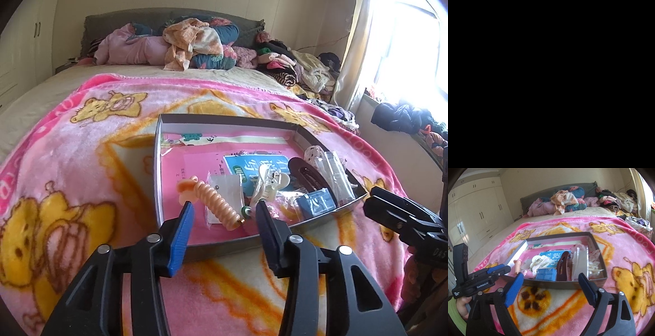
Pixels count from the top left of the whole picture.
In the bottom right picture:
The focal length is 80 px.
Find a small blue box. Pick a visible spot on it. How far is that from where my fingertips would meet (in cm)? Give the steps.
Where the fingertips would meet: at (551, 274), depth ≈ 12.9 cm
Small blue box: at (546, 274), depth ≈ 16.5 cm
Ahead = object depth - fingertip depth = 16.5 - 12.9 = 3.6 cm
Right of the fingertips ≈ -1.0 cm
Down from the fingertips ≈ 1.0 cm
Distance = sqrt(ahead^2 + right^2 + down^2) = sqrt(3.6^2 + (-1.0)^2 + 1.0^2) = 3.9 cm
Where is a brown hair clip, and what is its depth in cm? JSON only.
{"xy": [563, 266], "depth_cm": 18.8}
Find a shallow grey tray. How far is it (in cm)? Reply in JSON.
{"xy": [554, 286], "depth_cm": 16.4}
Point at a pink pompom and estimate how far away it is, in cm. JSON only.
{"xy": [527, 273], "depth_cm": 19.8}
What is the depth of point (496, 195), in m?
1.699
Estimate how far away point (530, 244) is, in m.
0.390
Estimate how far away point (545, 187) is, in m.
1.674
